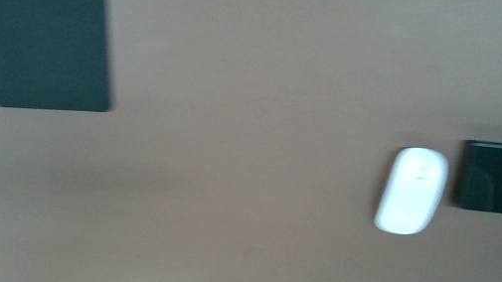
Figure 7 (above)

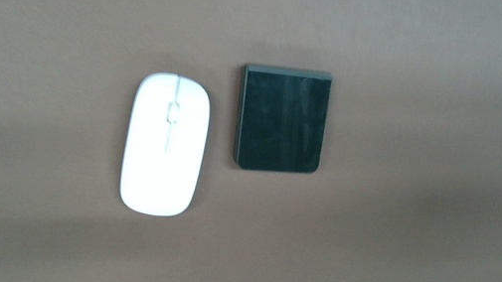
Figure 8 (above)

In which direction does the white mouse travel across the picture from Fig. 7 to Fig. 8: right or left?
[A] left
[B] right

A

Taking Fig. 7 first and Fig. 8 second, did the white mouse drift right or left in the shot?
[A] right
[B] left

B

